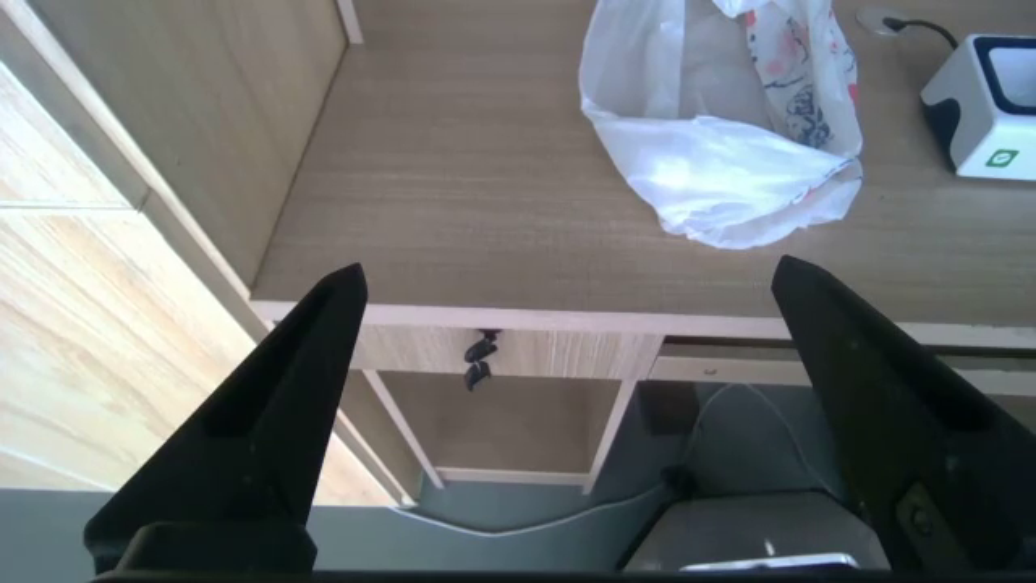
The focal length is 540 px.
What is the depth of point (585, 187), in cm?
45.0
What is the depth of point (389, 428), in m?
0.76
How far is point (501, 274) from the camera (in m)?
0.40
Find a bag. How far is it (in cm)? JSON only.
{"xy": [717, 94], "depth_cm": 50.7}
